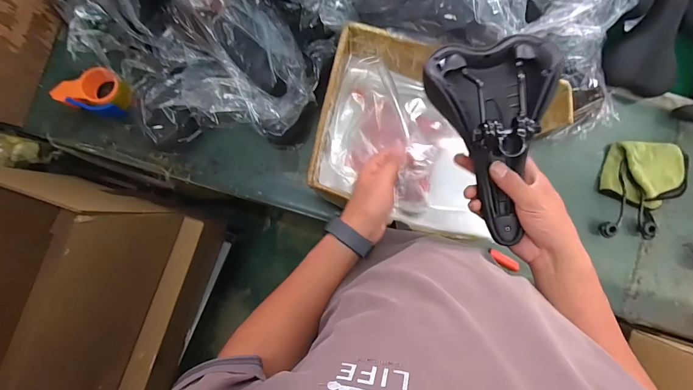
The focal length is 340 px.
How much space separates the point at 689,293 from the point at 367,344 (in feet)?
3.098

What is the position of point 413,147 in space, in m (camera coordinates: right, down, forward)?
(0.090, -0.063, 0.461)

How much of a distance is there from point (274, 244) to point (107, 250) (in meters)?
0.802

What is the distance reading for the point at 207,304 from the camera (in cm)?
108.1

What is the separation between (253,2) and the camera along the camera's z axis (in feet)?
2.163

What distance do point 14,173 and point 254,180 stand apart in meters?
0.418

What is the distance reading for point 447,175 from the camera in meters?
0.727

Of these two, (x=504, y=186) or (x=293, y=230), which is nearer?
(x=504, y=186)

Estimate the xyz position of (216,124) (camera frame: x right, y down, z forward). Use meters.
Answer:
(-0.266, -0.144, 0.703)

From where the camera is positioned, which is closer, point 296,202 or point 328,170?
point 328,170

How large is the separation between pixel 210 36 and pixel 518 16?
52.9 centimetres

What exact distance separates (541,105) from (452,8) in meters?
0.212

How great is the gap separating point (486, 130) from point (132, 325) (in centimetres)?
88.0

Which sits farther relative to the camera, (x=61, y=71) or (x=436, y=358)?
(x=61, y=71)

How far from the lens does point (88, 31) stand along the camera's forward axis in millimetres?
701

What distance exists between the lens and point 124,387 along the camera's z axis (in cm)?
84.6

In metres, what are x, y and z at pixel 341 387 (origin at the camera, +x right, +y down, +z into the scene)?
(-0.003, 0.113, 0.202)

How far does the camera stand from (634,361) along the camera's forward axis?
373 mm

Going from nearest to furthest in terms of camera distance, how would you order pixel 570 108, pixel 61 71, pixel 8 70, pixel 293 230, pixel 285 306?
pixel 285 306, pixel 570 108, pixel 8 70, pixel 61 71, pixel 293 230

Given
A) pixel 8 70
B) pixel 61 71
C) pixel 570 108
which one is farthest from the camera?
pixel 61 71

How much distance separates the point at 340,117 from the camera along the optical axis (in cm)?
72.2

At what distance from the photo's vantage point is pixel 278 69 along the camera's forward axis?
65.0 centimetres

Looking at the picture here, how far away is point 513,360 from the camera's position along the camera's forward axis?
9.02 inches
